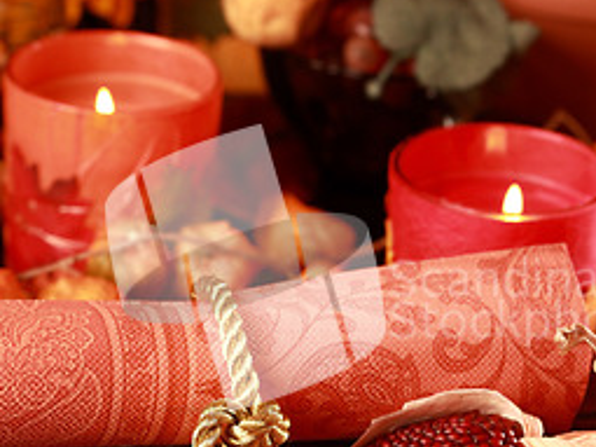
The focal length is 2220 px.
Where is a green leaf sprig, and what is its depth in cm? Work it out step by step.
Pixel: (445, 29)
Edge pixels: (372, 17), (534, 40)
Apparent size = sqrt((534 - 372)^2 + (40 - 17)^2) = 164 px
Actual size ≈ 5.8 cm
Depth = focal length * actual size / apparent size = 2220 * 5.8 / 164 = 78.5 cm
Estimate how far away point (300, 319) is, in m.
0.584
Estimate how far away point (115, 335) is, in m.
0.578
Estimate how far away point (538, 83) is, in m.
0.853
